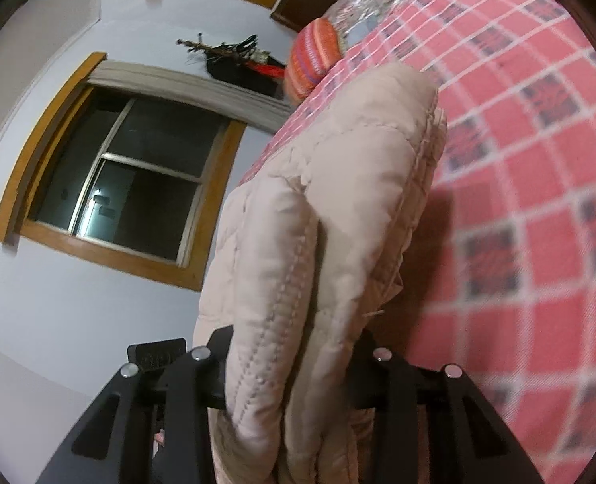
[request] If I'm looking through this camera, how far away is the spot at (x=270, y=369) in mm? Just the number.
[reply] 68
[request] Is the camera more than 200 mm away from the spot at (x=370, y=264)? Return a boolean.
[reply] False
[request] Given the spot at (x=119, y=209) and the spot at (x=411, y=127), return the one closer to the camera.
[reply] spot at (x=411, y=127)
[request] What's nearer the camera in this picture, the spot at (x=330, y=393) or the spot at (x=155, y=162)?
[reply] spot at (x=330, y=393)
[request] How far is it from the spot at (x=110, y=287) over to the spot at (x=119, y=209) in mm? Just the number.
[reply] 603
